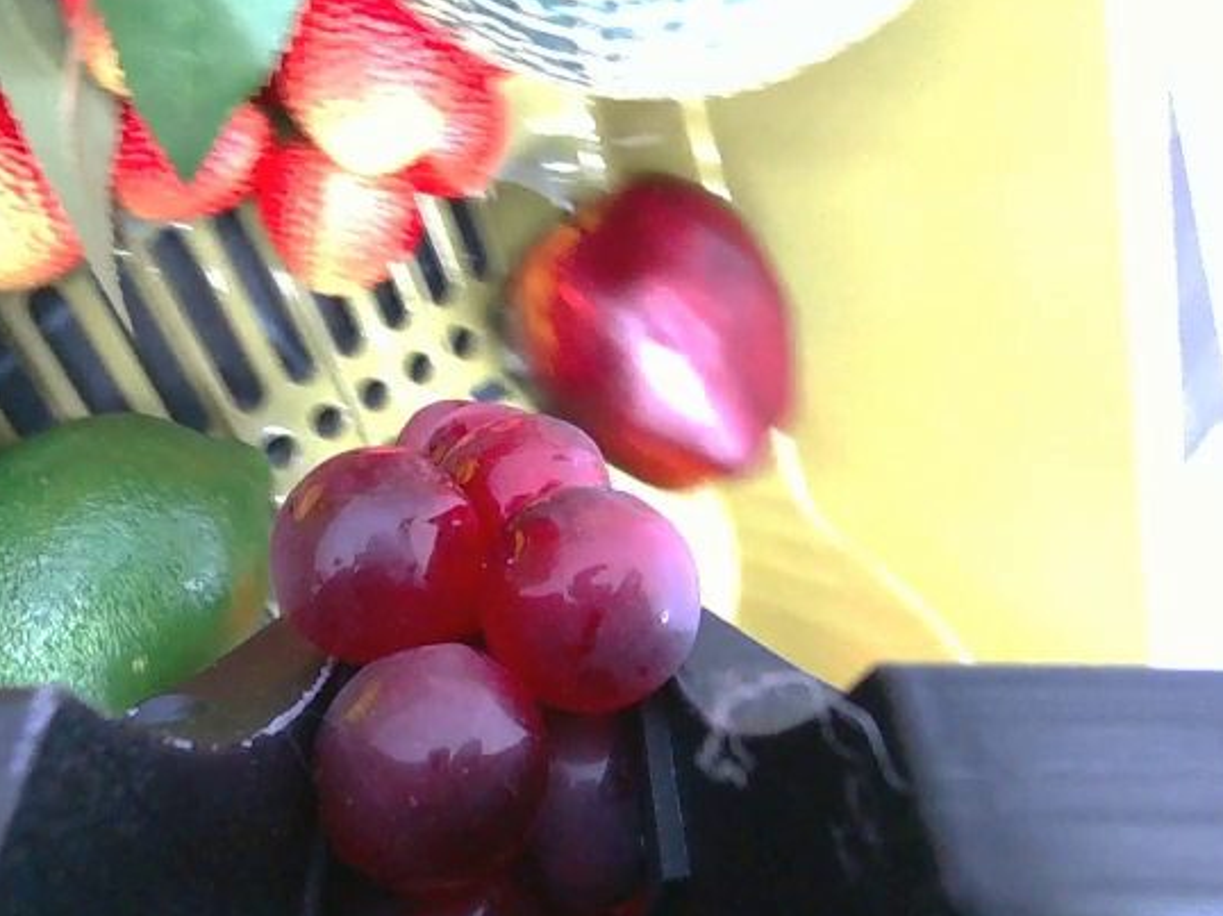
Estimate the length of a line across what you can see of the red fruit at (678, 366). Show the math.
Actual size ≈ 7.8 cm
Edge pixels: (586, 211), (741, 471)
Size in the image = sqrt((741 - 586)^2 + (471 - 211)^2) = 303 px
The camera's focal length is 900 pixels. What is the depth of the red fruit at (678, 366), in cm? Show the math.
Distance = focal length * actual size / size in the image = 900 * 7.8 / 303 = 23.2 cm
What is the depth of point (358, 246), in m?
0.204
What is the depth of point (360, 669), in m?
0.084
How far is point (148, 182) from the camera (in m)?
0.183
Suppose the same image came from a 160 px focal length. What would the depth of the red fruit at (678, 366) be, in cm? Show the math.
Distance = focal length * actual size / size in the image = 160 * 7.8 / 303 = 4.1 cm
